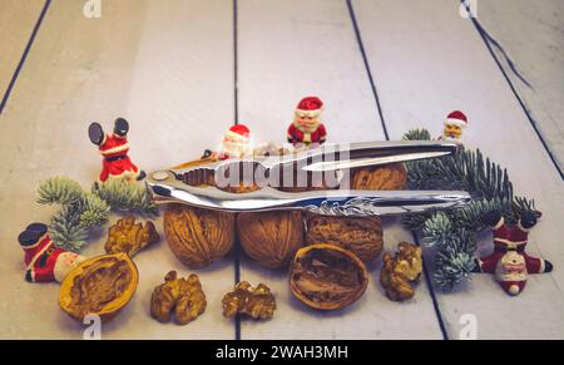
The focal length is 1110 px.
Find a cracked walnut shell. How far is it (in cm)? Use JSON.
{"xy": [327, 276], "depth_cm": 54.4}
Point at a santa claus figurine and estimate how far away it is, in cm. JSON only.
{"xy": [511, 253], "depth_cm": 55.5}
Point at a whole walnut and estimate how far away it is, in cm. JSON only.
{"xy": [347, 233], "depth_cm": 54.9}
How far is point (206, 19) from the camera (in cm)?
74.5
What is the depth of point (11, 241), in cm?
57.3
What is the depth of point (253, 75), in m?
0.702
